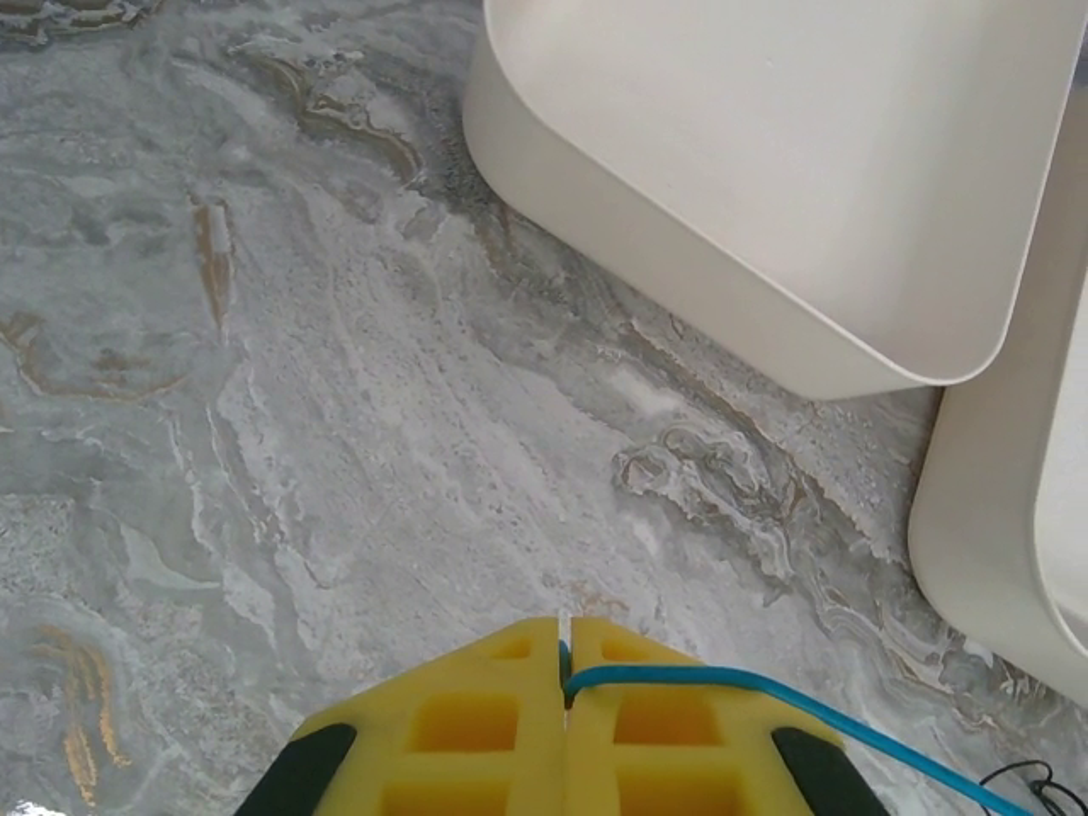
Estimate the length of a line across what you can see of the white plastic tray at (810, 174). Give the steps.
Physical size ≈ 24.9 cm
Edges: (504, 198), (1037, 198)
Size in the image = 1037 − 504 = 533 px
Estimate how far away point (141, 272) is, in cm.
24.5
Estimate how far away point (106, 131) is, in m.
0.250
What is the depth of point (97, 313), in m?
0.238
